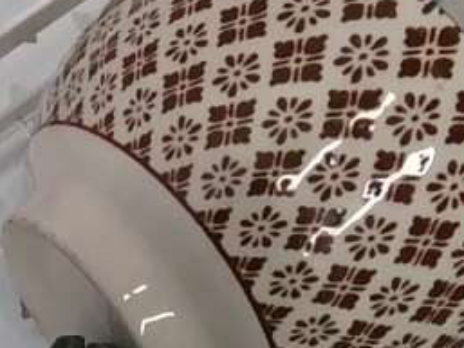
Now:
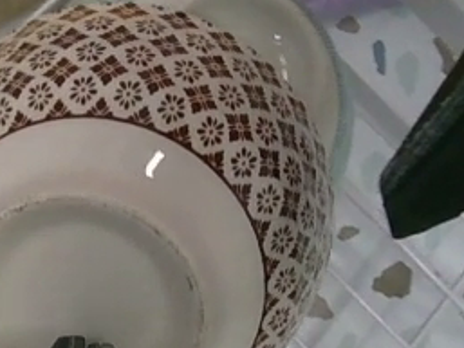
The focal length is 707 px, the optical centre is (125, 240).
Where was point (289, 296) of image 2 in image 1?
moved
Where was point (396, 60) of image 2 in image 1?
out of view
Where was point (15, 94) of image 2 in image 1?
moved
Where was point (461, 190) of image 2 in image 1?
moved
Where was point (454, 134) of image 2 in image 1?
moved
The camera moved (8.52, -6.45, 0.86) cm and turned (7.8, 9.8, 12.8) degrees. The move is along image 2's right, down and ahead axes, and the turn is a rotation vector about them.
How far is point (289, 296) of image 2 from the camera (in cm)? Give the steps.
Match in image 1: it moved, so can't triangulate
Depth by eye ≈ 15.9 cm
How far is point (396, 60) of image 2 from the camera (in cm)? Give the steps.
Match in image 1: out of view, so can't triangulate
Depth by eye ≈ 31.5 cm
